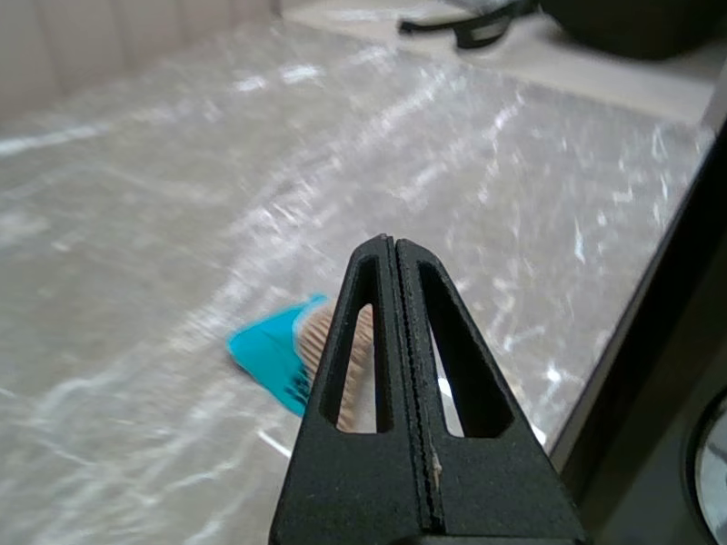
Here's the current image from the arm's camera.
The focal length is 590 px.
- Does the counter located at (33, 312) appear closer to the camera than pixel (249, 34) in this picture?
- yes
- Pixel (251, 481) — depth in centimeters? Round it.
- Estimated at 25 cm.
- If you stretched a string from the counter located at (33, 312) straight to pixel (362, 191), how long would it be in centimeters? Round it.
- Around 23 cm.
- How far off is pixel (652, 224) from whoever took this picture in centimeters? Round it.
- It's roughly 41 cm from the lens.
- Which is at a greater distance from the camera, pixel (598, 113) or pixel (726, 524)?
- Looks like pixel (726, 524).
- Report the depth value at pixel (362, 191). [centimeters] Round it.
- About 43 cm.
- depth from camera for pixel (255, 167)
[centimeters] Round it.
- I'd estimate 45 cm.
